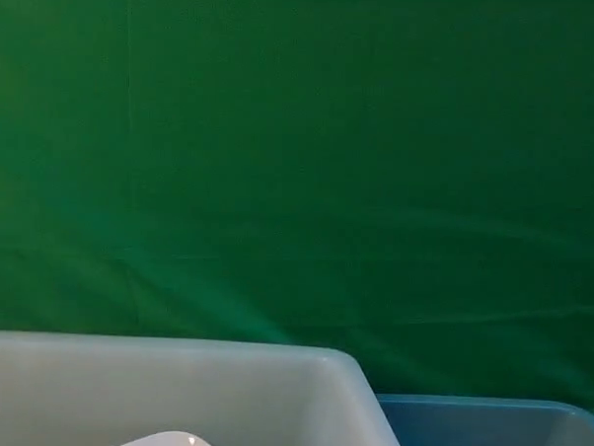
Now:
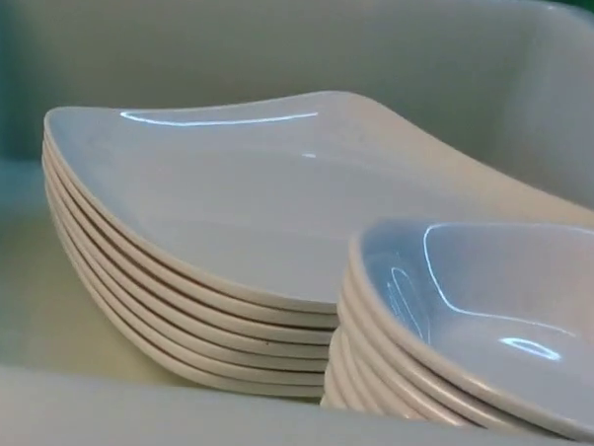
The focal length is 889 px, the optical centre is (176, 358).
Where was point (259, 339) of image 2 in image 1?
out of view
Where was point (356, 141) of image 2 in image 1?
out of view
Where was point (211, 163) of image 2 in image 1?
out of view
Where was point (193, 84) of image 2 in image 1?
[60, 429]
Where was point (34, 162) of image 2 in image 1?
out of view
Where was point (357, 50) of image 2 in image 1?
[184, 400]
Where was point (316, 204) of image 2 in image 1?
out of view
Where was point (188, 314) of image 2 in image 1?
out of view
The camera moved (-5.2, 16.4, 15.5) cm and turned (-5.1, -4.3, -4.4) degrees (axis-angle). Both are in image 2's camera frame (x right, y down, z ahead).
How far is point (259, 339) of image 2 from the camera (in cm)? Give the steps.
Same point in image 1: out of view, so can't triangulate
Depth ≈ 34.3 cm
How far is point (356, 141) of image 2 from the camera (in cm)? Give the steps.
Same point in image 1: out of view, so can't triangulate
Depth ≈ 52.6 cm
